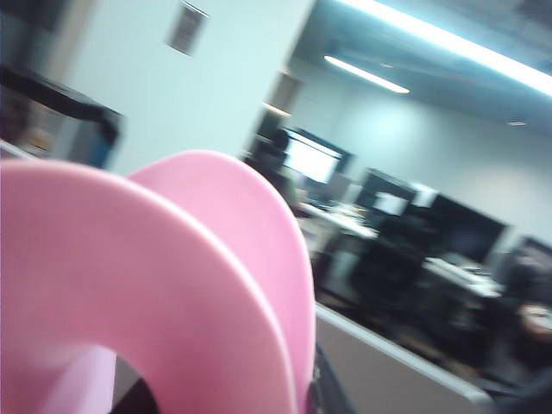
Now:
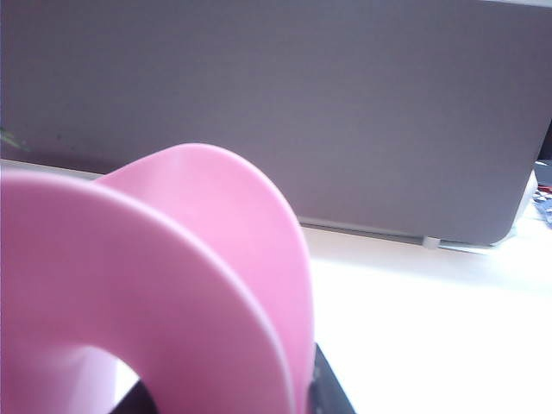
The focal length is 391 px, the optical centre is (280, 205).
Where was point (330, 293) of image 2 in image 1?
out of view
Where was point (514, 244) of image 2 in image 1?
out of view
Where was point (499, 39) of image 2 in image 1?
[432, 398]
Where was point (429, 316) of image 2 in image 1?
out of view
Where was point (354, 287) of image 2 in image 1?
out of view
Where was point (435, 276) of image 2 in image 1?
out of view
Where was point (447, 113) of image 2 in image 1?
out of view
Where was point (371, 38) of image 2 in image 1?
hidden
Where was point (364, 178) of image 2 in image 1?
out of view
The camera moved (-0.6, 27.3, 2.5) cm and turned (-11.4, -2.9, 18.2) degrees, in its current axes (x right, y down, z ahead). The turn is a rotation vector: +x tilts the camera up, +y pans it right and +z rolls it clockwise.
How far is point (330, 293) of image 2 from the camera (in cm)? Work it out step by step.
In image 1: out of view, so can't triangulate
Depth ≈ 48.8 cm
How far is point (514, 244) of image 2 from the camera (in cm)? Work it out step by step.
In image 1: out of view, so can't triangulate
Depth ≈ 69.4 cm
